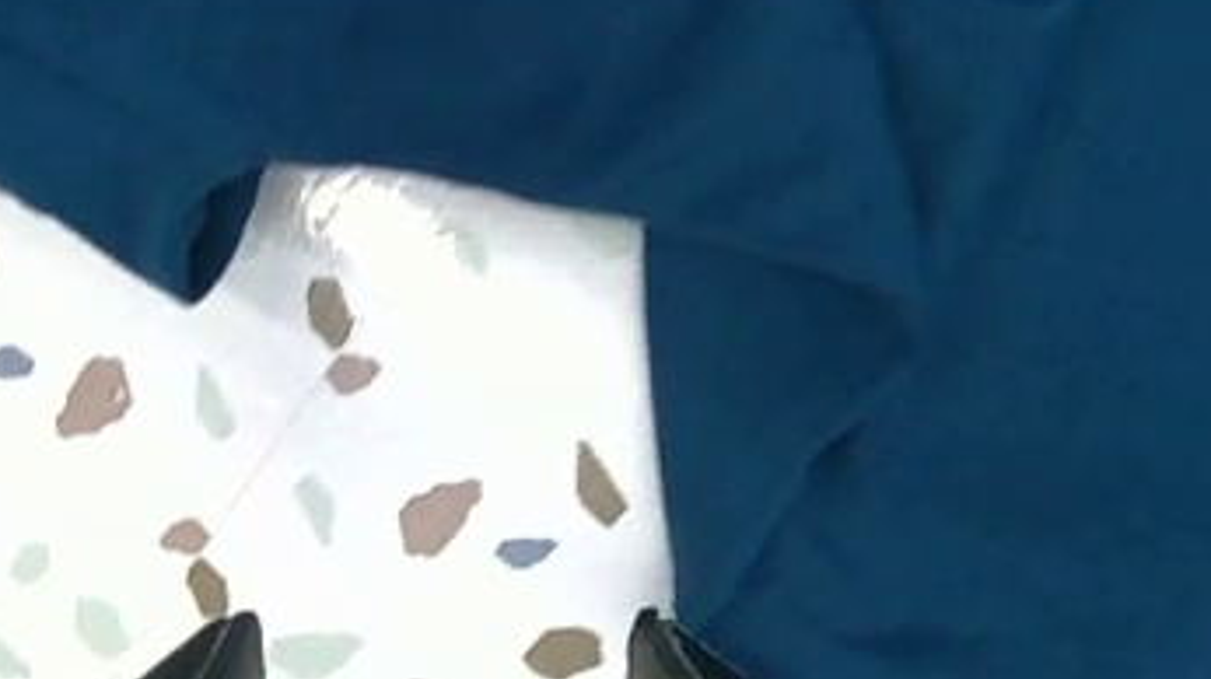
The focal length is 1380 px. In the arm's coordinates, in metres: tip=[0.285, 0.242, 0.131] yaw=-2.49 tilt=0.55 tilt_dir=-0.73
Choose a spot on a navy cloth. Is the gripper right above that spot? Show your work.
Navy cloth: at (1030, 1)
Where the gripper would land: (517, 361)
Error right in the image ≈ 0.082 m
Error up in the image ≈ 0.066 m
Image right, in the arm's axes = (cos(yaw), sin(yaw)) = (cos(-2.49), sin(-2.49)) = (-0.795, -0.606)
Image up, in the arm's axes = (-sin(yaw), cos(yaw)) = (0.606, -0.795)
Move = error right × image right + error up × image up = 0.082 × (-0.795, -0.606) + 0.066 × (0.606, -0.795) = (-0.025, -0.102) m
Goal = tip + move = (0.285, 0.242) + (-0.025, -0.102) = (0.260, 0.140) m
Length of the move = √((-0.025)² + (-0.102)²) = 0.105 m
Lined up (within 0.02 m)? 0.105 ≥ 0.02, so no
